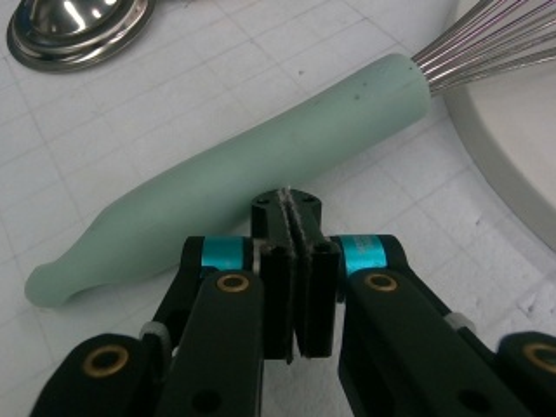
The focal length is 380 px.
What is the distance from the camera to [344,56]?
15.9 cm

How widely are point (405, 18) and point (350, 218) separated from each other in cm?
10.2

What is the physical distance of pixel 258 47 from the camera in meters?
0.161

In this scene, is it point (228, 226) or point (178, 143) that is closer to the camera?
point (228, 226)

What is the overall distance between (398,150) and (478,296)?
54 mm

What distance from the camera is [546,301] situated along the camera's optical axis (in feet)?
0.376

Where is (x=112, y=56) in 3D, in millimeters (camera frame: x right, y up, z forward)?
(-72, 66, 158)

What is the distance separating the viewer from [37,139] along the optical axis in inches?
5.45

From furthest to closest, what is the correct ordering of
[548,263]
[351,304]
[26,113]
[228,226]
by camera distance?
[26,113], [548,263], [228,226], [351,304]

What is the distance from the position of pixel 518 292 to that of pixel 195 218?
9.6cm

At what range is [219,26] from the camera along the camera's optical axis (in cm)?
16.7

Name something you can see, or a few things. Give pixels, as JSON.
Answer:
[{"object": "wire whisk", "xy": [238, 198]}]

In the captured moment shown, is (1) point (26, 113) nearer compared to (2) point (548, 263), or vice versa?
(2) point (548, 263)

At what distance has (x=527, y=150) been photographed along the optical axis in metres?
0.125

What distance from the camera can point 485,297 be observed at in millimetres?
115

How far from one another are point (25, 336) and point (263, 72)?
127mm

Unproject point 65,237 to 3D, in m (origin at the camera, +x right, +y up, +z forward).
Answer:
(-0.072, -0.010, 0.121)

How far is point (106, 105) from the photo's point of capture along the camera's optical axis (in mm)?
146
